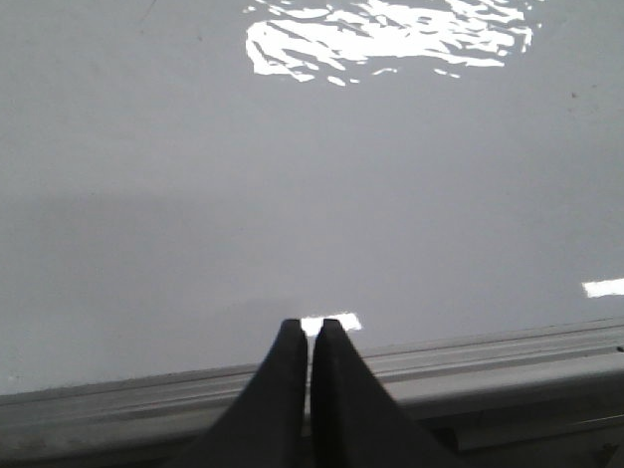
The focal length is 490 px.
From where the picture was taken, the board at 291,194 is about 17.8 centimeters away.
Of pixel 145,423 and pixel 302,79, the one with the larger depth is pixel 302,79.
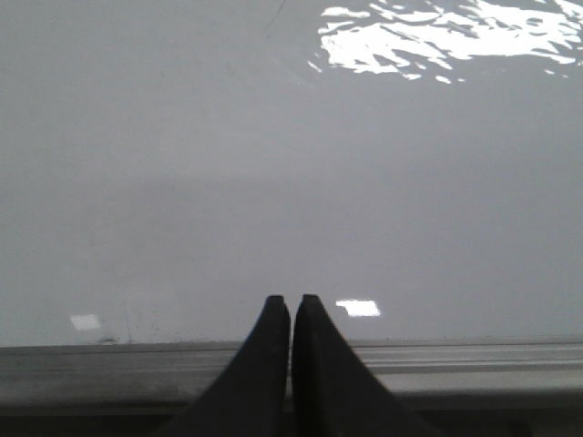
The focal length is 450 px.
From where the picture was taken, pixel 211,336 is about 16.7 centimeters away.
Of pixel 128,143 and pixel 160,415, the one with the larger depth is pixel 128,143.
